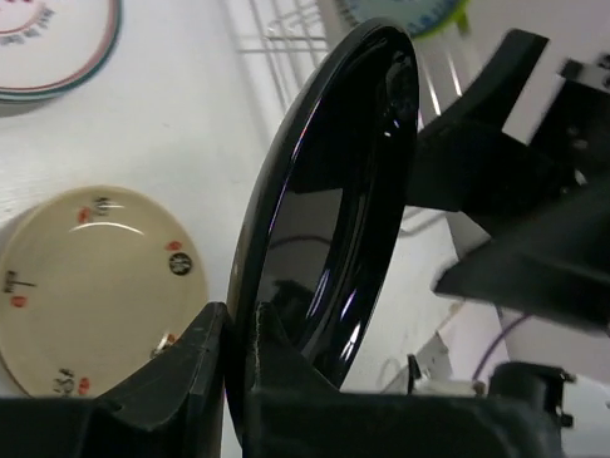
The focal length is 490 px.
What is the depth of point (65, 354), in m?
0.296
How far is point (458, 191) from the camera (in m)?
0.256
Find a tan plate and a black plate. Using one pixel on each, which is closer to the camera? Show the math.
Tan plate: pixel (101, 284), depth ≈ 31.9 cm
Black plate: pixel (345, 229), depth ≈ 21.0 cm
Compare the depths: 21.0 < 31.9
Answer: black plate
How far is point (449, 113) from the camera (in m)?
0.241
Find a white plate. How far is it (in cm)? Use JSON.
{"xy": [0, 26], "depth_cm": 28.4}
